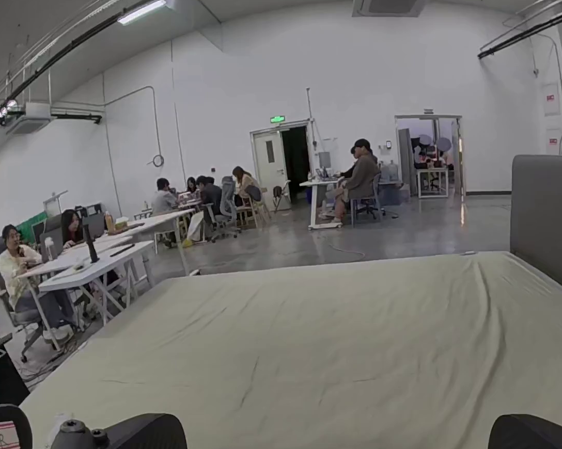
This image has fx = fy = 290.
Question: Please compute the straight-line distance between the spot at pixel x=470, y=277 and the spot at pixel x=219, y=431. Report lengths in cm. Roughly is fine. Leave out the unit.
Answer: 107

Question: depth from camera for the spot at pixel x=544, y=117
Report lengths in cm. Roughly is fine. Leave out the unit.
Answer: 520

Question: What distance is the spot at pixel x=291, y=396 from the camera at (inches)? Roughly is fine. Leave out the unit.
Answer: 24

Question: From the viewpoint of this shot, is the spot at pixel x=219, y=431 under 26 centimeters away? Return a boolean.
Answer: false

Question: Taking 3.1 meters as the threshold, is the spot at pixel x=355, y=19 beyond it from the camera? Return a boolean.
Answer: true

